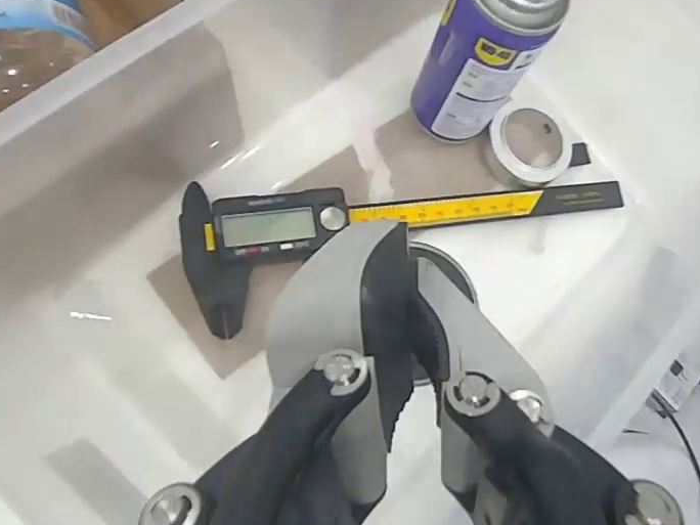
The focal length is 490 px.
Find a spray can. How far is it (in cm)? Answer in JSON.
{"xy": [510, 0], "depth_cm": 17.6}
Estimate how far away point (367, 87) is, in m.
0.27
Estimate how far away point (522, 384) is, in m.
0.10
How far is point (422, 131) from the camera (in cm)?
26.7
